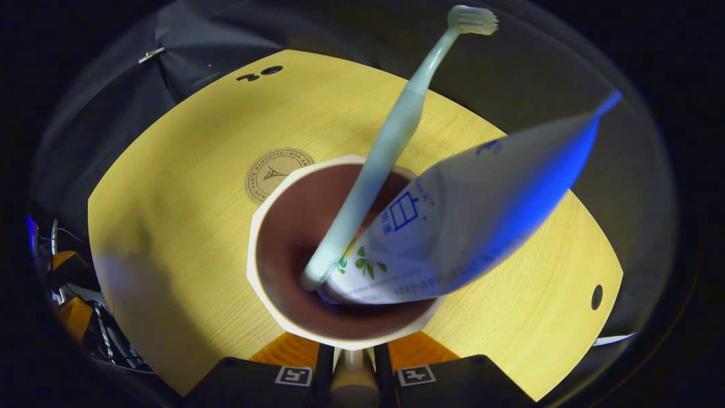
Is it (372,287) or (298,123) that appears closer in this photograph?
(372,287)

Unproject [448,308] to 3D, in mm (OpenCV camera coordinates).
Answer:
(88, 118, 183)

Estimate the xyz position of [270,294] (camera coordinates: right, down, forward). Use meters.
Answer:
(-0.032, 0.035, 0.064)

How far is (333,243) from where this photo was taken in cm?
8.1

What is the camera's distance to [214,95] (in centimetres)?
36.5

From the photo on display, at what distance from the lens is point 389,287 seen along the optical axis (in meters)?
0.060

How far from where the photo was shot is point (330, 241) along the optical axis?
82 millimetres

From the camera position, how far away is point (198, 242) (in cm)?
20.6

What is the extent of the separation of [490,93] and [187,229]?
0.493m

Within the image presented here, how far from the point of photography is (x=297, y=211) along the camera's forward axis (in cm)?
9.2

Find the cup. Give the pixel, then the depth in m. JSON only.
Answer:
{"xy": [269, 249], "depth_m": 0.078}

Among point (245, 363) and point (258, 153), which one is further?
point (258, 153)

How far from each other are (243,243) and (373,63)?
0.459 meters

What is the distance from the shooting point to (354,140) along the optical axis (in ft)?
0.917

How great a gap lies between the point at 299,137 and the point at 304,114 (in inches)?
2.38

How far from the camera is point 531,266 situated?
0.663ft

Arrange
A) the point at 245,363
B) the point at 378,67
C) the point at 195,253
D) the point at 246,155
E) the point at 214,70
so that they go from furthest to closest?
the point at 214,70, the point at 378,67, the point at 246,155, the point at 195,253, the point at 245,363

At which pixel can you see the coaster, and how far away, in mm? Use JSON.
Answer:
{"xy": [276, 172], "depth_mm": 253}

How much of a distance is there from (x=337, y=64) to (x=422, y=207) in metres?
0.512
